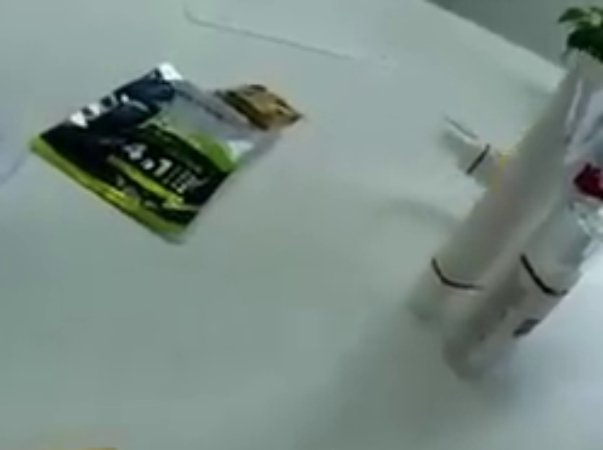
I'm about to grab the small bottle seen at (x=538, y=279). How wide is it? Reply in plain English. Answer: Edge to edge, the small bottle seen at (x=538, y=279) spans 1.3 in.
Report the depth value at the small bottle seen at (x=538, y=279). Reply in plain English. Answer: The camera sees the small bottle seen at (x=538, y=279) at a depth of 10.2 in.
